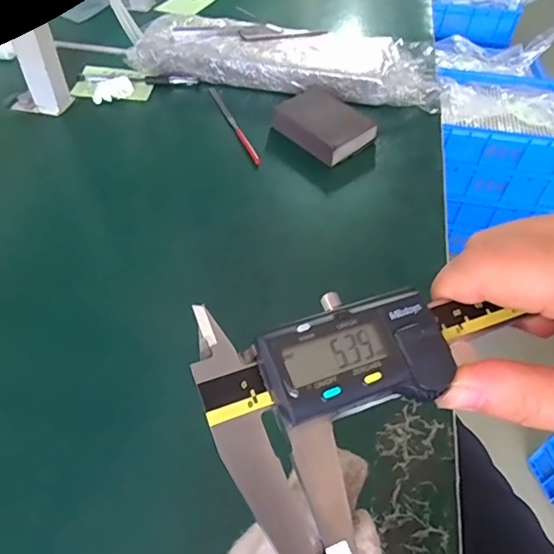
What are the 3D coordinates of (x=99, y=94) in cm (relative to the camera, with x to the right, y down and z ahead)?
(-20.2, -20.8, 57.6)

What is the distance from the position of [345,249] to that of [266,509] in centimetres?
38.0

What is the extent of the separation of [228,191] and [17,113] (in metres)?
0.250

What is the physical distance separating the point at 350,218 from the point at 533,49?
124.3cm

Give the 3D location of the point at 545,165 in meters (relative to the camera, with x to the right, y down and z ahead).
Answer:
(0.621, -0.259, 1.172)

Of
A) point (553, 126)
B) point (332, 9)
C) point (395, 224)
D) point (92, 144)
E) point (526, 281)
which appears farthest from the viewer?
point (332, 9)

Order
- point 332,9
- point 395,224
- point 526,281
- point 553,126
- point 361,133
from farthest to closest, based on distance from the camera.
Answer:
point 332,9 > point 553,126 > point 361,133 > point 395,224 > point 526,281

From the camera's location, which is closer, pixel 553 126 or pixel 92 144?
pixel 92 144

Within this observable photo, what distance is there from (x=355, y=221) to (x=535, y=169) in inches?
35.10

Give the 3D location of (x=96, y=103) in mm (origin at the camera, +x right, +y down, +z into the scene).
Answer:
(-207, -198, 578)

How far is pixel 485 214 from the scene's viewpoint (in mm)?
1306

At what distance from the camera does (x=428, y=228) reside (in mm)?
468

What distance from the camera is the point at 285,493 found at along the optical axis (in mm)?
139

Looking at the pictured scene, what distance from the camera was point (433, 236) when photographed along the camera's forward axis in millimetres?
460

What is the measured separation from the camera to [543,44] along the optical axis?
1.381 metres

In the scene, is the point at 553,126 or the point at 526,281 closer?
the point at 526,281

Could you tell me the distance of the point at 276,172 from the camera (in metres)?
0.549

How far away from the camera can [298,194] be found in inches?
20.98

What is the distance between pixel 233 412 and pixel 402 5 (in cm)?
85.2

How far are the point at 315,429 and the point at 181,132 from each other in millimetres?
510

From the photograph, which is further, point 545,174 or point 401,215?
point 545,174

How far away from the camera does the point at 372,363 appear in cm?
15.3

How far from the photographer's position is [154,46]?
1.961ft
